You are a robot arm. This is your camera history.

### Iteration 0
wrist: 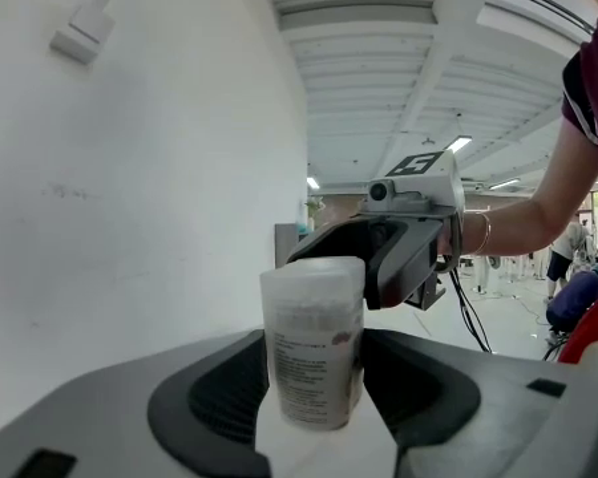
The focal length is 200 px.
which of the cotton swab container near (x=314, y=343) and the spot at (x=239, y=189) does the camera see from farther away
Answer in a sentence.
When the cotton swab container near (x=314, y=343) and the spot at (x=239, y=189) are compared by camera distance, the farther is the spot at (x=239, y=189).
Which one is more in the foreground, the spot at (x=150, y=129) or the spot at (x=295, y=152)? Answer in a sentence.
Checking the spot at (x=150, y=129) against the spot at (x=295, y=152), the one with less depth is the spot at (x=150, y=129).

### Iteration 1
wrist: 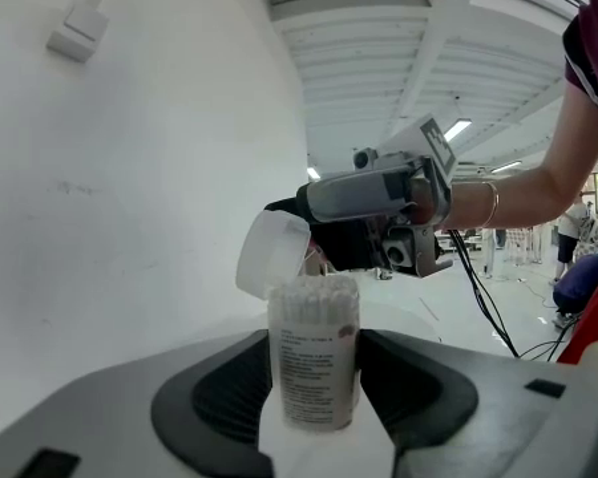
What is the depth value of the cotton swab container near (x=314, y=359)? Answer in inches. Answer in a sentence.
From the viewpoint of this photo, the cotton swab container near (x=314, y=359) is 3.1 inches away.
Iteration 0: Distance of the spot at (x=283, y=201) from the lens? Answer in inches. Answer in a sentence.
Along the camera's viewing axis, the spot at (x=283, y=201) is 50.0 inches out.
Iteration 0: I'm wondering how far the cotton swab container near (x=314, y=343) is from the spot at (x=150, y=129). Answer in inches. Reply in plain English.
Straight-line distance, the spot at (x=150, y=129) to the cotton swab container near (x=314, y=343): 20.2 inches.
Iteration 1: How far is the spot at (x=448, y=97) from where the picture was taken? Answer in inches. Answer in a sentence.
By my estimate, the spot at (x=448, y=97) is 74.3 inches from the camera.
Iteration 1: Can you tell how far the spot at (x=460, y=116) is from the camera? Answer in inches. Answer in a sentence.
In camera coordinates, the spot at (x=460, y=116) has a depth of 88.2 inches.
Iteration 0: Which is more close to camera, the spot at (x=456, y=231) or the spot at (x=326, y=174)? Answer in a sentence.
Comparing the spot at (x=456, y=231) and the spot at (x=326, y=174), the smaller distance from the camera belongs to the spot at (x=456, y=231).
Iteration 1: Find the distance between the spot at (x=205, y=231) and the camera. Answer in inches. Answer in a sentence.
The camera sees the spot at (x=205, y=231) at a depth of 21.5 inches.
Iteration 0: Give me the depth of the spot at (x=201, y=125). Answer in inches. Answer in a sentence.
The distance between the camera and the spot at (x=201, y=125) comes out to 20.1 inches.
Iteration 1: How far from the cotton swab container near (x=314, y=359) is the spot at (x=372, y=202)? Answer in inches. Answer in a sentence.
The distance separating the spot at (x=372, y=202) and the cotton swab container near (x=314, y=359) is roughly 3.7 inches.
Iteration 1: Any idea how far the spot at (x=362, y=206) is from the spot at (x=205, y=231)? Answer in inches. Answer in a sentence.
The direct distance between the spot at (x=362, y=206) and the spot at (x=205, y=231) works out to 20.7 inches.
